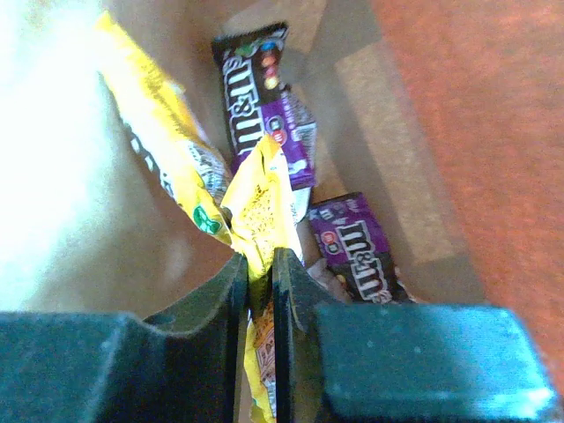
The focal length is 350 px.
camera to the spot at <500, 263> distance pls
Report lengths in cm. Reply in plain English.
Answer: Close to 23.9cm.
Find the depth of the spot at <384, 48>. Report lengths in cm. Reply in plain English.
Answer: 26.2cm or so.
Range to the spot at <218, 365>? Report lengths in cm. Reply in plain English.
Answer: The depth is 6.6cm.
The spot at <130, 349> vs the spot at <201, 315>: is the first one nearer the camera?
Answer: yes
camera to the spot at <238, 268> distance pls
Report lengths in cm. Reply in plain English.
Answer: I'd say 11.3cm.
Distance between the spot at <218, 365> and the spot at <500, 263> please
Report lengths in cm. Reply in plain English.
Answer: roughly 23.9cm
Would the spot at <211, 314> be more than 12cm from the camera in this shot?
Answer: no
